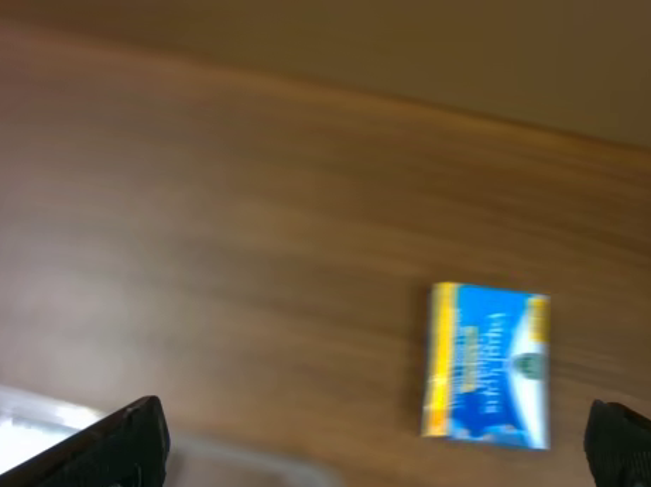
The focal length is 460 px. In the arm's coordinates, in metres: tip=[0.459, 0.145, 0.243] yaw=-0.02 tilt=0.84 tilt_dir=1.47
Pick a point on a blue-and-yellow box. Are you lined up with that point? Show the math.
Blue-and-yellow box: pixel (490, 366)
Spot straight below the gripper: (356, 440)
Gap right in the image ≈ 0.095 m
Gap up in the image ≈ 0.051 m
Image right, in the arm's axes = (cos(yaw), sin(yaw)) = (cos(-0.02), sin(-0.02)) = (1.000, -0.020)
Image up, in the arm's axes = (-sin(yaw), cos(yaw)) = (0.020, 1.000)
Move = gap right × image right + gap up × image up = 0.095 × (1.000, -0.020) + 0.051 × (0.020, 1.000) = (0.096, 0.049) m
Goal = tip + move = (0.459, 0.145) + (0.096, 0.049) = (0.555, 0.194) m
Distance to move = √(0.096² + 0.049²) = 0.108 m
Lined up (within 0.02 m)? 0.108 ≥ 0.02, so no
